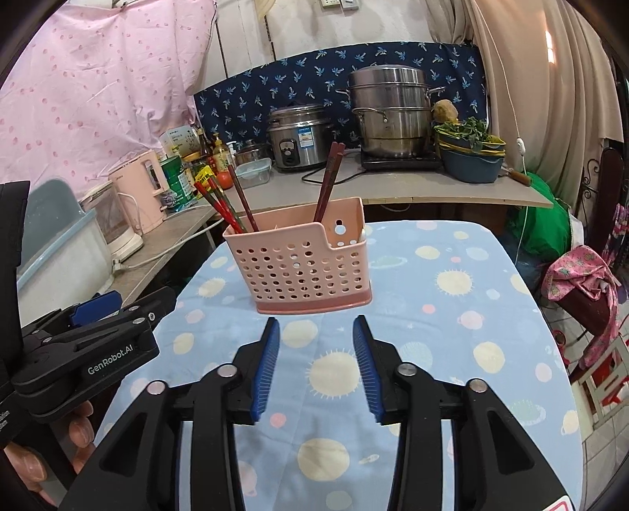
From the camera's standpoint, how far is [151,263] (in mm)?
463

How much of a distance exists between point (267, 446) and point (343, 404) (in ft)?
0.325

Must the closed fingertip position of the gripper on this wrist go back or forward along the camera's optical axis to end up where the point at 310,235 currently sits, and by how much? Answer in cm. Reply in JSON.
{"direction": "forward", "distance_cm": 16.0}

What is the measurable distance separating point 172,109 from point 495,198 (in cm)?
135.9

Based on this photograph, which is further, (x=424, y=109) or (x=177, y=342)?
(x=424, y=109)

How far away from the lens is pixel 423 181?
65.5 cm

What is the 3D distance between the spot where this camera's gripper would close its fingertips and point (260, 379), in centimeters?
5.5

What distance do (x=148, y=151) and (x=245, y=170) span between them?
36.6 cm

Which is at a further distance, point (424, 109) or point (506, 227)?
point (506, 227)

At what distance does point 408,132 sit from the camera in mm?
650

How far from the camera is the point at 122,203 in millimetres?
548

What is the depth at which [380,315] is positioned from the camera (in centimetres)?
33.1

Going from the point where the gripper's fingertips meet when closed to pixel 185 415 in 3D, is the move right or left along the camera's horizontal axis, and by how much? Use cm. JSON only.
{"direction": "left", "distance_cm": 4.5}

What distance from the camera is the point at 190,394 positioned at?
0.067 m

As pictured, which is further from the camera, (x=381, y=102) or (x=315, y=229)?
(x=381, y=102)

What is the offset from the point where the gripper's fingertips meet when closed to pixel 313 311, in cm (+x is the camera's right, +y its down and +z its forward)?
(-0.6, 3.4, 23.3)

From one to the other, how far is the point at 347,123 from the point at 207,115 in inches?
29.22

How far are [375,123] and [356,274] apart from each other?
581 mm

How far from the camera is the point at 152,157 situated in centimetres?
57.6

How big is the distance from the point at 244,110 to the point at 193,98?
32.8cm

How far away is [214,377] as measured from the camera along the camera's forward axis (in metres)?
0.072

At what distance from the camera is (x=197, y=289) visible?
0.467 metres

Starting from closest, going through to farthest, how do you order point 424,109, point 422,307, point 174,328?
point 422,307 < point 174,328 < point 424,109

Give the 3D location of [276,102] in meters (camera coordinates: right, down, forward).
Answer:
(-0.188, -0.770, 0.961)

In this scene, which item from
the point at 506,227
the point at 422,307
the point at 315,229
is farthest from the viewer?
the point at 506,227

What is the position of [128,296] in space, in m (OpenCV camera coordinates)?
(-0.374, 0.065, 0.377)

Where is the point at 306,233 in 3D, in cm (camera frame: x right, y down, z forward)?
(-1.1, -3.6, 28.7)
